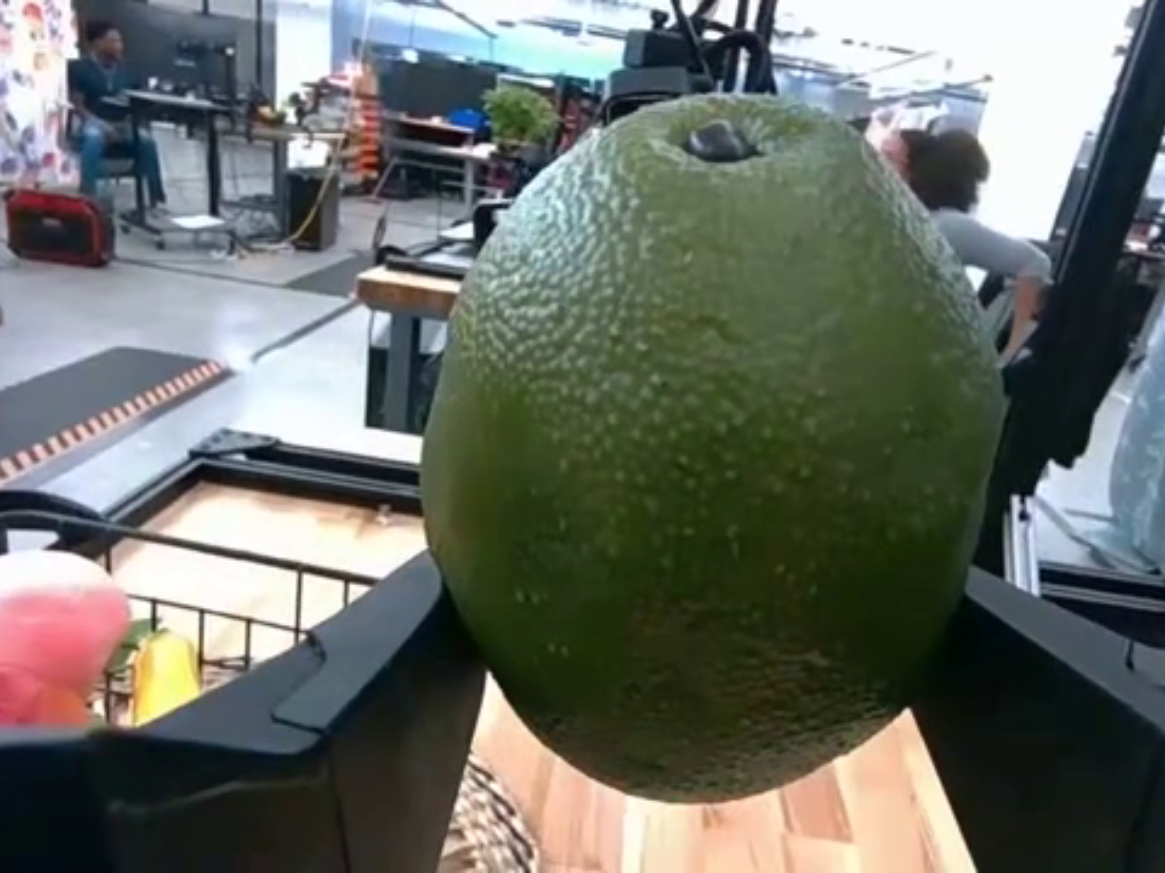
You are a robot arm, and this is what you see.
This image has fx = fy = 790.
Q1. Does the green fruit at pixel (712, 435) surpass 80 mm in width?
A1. Nope

